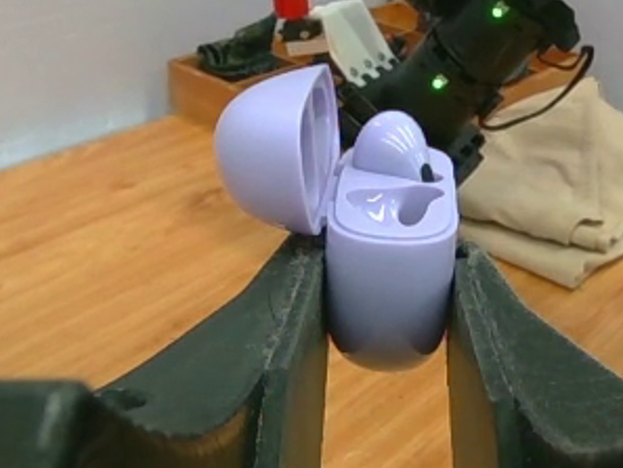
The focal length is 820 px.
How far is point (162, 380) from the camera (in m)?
0.081
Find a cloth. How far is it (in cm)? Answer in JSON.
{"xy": [569, 189], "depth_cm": 62.7}
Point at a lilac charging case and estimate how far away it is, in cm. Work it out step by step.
Position in the image: (387, 221)
Opposite edges: (270, 78), (445, 327)
Size in pixels = sqrt((445 - 270)^2 + (327 - 78)^2) = 304 px
True size: about 4.7 cm
Distance = focal length * true size / size in pixels = 820 * 4.7 / 304 = 12.7 cm
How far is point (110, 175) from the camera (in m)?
0.661
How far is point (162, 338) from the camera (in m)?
0.483
